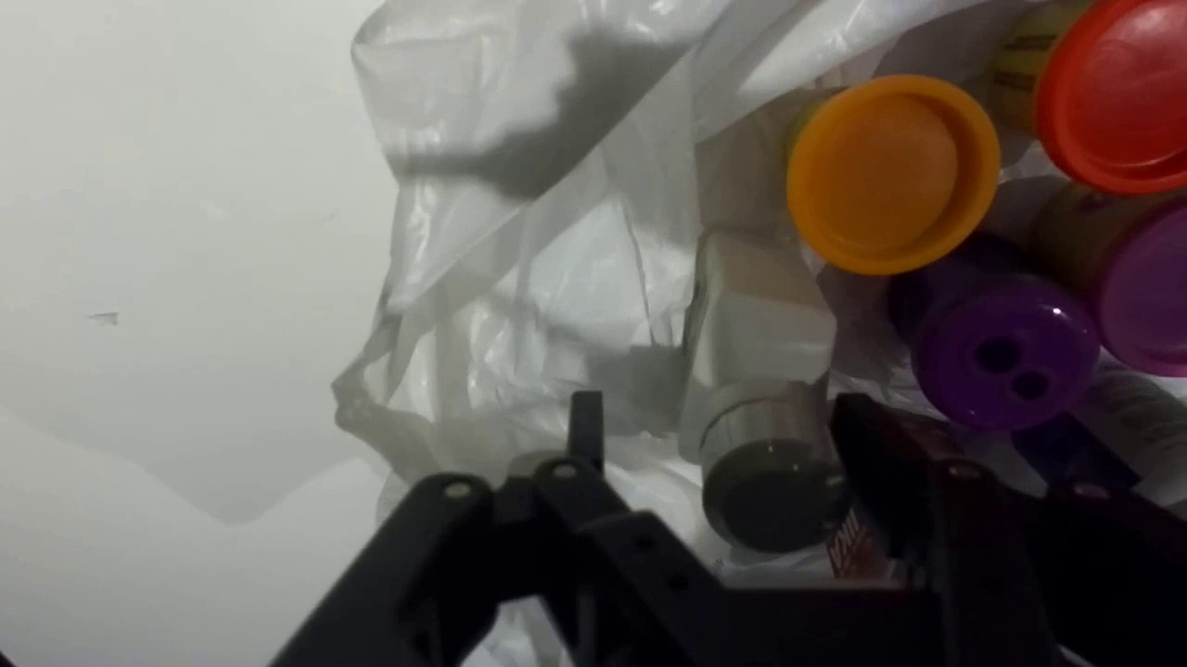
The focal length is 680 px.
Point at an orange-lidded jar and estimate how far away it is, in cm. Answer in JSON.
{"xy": [891, 176], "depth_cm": 17.4}
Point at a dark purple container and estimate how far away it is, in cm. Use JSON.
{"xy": [1006, 352], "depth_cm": 18.9}
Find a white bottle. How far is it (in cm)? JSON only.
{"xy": [760, 344], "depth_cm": 16.4}
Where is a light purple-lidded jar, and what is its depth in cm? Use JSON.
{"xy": [1150, 287], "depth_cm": 18.0}
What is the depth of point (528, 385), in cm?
21.7
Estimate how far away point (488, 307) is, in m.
0.206
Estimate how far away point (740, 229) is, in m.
0.221
